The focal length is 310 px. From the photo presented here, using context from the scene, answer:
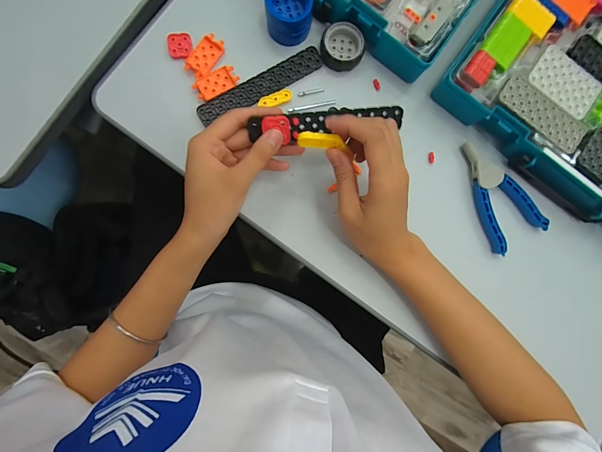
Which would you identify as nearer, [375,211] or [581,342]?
[375,211]

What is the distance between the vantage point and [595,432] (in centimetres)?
37.2

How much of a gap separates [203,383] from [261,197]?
0.200 meters

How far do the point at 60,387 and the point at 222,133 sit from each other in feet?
0.828

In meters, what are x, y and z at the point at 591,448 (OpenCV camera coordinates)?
(0.248, 0.190, 0.265)

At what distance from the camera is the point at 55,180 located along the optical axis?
2.066 feet

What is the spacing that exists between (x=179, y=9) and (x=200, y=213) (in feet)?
0.793

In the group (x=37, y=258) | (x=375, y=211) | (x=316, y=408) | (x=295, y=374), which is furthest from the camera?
(x=37, y=258)

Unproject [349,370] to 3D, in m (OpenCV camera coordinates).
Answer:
(0.046, 0.136, 0.293)

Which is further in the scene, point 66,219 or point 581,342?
point 66,219

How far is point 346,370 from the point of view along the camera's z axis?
0.953 ft

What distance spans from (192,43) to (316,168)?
7.66 inches

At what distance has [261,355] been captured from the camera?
9.64 inches

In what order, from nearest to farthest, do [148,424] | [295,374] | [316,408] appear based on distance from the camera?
[148,424]
[316,408]
[295,374]

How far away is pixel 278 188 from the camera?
344 millimetres

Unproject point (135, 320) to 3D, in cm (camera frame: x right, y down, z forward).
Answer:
(-15.6, 9.0, 29.4)

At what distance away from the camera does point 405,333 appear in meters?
0.339

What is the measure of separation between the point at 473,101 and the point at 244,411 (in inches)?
13.96

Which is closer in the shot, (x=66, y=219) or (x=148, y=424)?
(x=148, y=424)

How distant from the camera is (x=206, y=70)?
341mm

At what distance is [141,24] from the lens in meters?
0.340

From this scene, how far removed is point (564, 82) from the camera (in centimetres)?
33.5

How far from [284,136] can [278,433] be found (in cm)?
23.3
